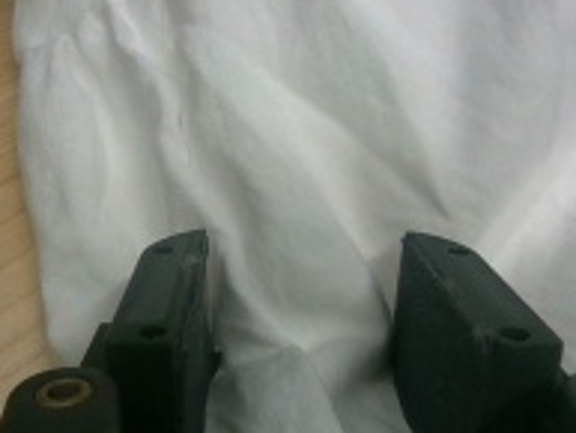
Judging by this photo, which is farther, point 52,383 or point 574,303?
point 574,303

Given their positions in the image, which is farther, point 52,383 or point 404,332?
point 404,332

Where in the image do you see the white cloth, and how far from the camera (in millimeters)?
(449,91), 136 millimeters

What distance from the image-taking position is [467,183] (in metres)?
0.120

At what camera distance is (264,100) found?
129 mm

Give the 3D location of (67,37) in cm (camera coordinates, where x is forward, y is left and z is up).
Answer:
(14.3, 4.9, 3.9)

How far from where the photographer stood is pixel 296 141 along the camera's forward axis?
4.84 inches

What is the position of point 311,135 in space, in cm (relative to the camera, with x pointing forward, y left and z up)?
(12.6, -0.4, 1.5)

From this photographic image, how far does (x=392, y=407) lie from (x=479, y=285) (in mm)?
24

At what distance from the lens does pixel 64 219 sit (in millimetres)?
107

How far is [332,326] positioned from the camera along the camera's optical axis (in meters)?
0.099

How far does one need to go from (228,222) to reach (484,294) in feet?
0.144

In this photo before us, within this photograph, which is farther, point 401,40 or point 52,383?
point 401,40

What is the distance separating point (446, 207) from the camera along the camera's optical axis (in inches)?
4.60

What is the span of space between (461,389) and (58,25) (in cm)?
11.8

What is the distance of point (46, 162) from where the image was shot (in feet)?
0.380

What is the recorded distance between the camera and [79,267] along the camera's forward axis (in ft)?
0.328
